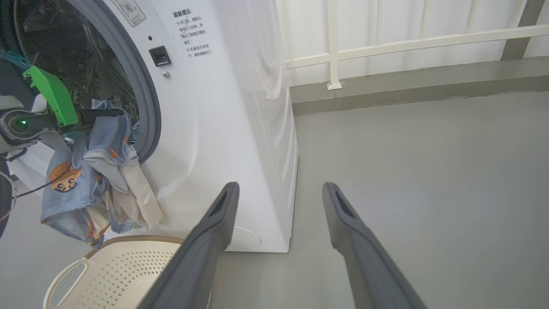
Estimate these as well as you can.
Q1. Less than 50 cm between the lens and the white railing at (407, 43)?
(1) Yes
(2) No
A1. (2)

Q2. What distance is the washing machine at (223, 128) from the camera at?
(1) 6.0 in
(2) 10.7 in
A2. (2)

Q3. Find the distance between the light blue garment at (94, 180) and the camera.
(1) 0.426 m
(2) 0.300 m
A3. (2)

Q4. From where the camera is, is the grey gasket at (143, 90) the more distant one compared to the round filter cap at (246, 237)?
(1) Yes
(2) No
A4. (2)

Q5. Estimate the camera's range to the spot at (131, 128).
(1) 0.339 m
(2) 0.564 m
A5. (1)

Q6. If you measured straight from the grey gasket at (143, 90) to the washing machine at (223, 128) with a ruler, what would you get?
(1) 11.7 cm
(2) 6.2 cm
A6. (1)

